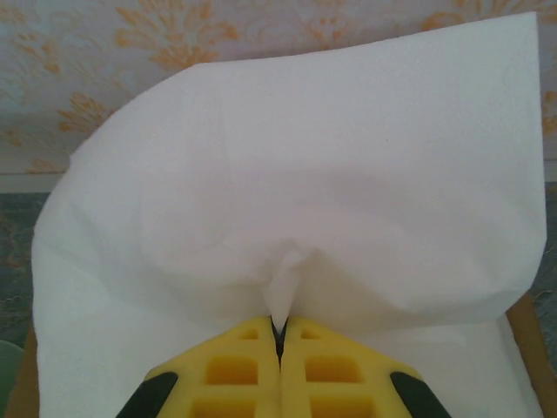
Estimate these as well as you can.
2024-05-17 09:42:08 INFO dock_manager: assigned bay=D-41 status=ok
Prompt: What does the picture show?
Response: A yellow and black gripper pinches a white sheet that looks like a napkin or paper towel, in front of a wall with an orange floral pattern.

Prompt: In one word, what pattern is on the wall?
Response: Floral

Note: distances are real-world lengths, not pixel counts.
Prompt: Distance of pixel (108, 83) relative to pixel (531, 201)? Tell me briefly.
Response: Estimated: 20.1 cm.

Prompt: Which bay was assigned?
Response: The assigned bay was D-41.

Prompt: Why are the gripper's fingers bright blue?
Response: The gripper's fingers are yellow with black parts, not blue.

